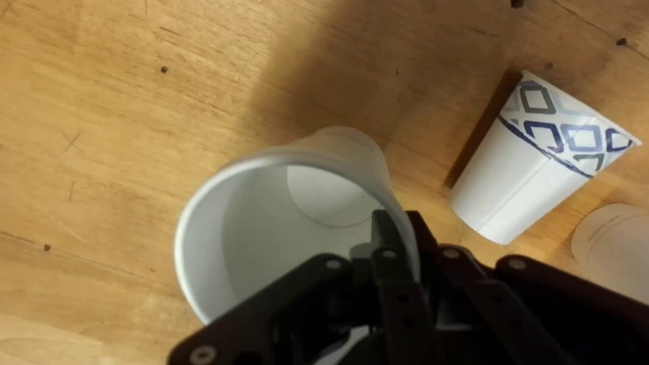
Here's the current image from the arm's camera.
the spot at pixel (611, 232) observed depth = 286mm
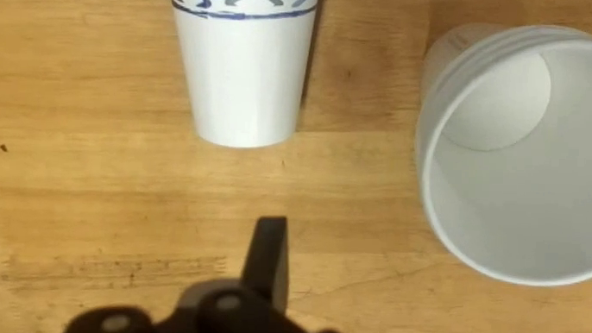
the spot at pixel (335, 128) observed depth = 354mm
